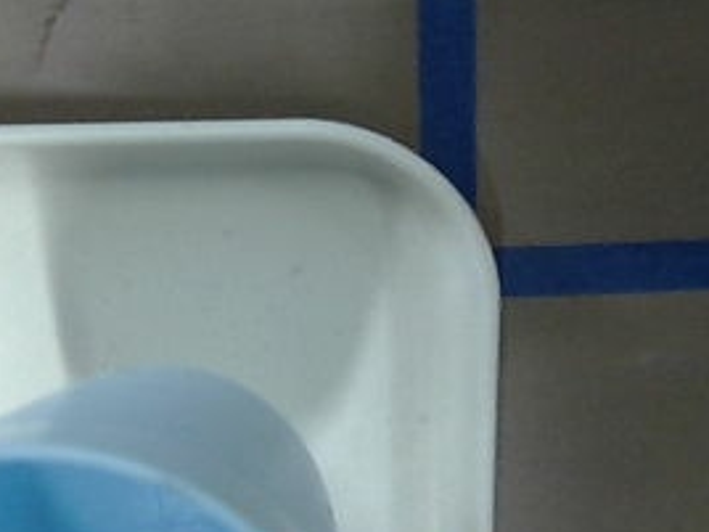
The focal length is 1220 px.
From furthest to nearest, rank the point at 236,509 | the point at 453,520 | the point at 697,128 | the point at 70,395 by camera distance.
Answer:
the point at 453,520 > the point at 697,128 > the point at 70,395 > the point at 236,509

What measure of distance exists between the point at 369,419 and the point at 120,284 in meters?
0.055

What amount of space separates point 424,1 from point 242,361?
7.6 cm

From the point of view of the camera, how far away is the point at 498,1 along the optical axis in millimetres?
214

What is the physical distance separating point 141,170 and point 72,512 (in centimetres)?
6.2

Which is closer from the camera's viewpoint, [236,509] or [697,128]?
[236,509]

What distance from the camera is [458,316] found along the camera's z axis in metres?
0.229

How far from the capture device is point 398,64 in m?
0.218

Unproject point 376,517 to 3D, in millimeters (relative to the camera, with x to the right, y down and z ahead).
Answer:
(4, 50, 247)

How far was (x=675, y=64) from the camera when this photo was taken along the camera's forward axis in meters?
0.218

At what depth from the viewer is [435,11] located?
0.705ft

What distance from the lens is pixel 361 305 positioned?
230 mm

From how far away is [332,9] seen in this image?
215 mm

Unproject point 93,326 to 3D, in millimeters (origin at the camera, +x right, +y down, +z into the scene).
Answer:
(-50, 12, 234)

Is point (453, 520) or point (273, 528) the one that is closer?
point (273, 528)

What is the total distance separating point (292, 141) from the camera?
0.218 metres

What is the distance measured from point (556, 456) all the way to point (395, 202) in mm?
64

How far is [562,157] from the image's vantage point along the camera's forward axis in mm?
224

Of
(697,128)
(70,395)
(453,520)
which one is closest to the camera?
(70,395)

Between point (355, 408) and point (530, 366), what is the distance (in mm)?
35

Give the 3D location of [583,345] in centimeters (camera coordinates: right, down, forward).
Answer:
(4.3, 1.5, 23.7)

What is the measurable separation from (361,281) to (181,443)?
69 millimetres

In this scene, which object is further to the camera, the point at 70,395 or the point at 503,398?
the point at 503,398
